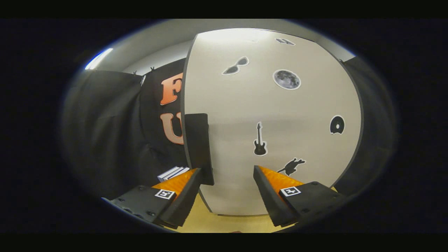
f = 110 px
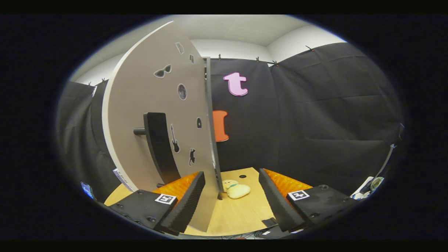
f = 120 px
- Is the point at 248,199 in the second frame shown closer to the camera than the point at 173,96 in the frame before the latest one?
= Yes.
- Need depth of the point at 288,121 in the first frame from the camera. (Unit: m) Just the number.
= 0.146
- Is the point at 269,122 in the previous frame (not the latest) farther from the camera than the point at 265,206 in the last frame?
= No.
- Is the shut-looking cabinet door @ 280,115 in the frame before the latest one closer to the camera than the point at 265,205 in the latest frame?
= Yes.
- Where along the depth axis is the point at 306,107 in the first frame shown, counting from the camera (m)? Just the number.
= 0.137
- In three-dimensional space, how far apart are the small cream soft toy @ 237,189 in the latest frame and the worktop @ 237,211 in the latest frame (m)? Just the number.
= 0.156
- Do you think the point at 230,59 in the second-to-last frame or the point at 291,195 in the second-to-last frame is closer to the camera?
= point at 291,195 in the second-to-last frame
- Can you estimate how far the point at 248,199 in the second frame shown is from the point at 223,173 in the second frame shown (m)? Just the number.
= 0.364
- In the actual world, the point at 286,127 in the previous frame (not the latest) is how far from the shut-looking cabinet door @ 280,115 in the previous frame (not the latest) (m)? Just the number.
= 0.022
